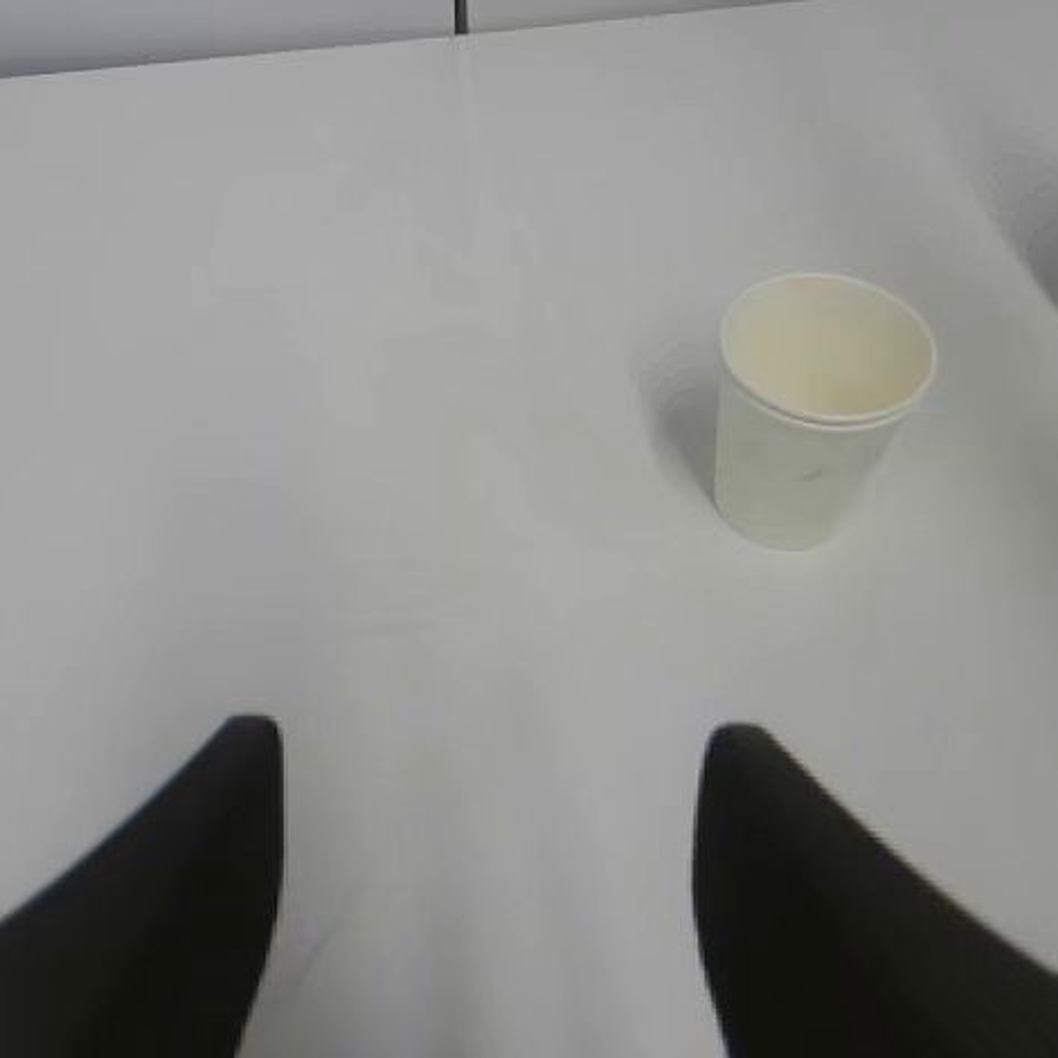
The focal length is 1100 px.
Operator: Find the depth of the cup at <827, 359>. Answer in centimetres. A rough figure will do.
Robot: It's 40 cm away.
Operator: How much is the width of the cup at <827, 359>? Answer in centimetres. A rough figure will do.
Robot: I'd put it at 6 cm.
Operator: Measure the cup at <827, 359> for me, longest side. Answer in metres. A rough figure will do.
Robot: It measures roughly 0.10 m.
